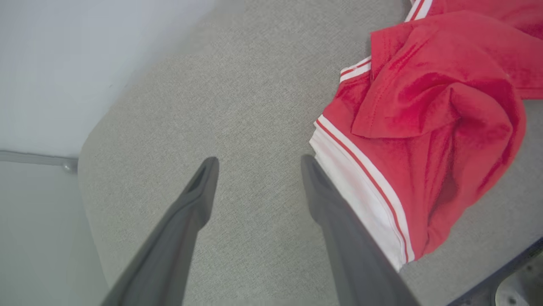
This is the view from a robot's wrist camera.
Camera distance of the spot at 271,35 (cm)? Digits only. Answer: 29.4
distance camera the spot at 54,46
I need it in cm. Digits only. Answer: 37.6
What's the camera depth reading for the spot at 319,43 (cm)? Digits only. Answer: 26.7
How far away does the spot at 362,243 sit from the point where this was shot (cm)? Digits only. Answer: 5.9
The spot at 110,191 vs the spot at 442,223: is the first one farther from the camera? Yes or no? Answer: yes
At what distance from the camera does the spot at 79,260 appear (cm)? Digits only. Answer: 46.4
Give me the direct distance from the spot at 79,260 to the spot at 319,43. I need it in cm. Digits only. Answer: 68.2
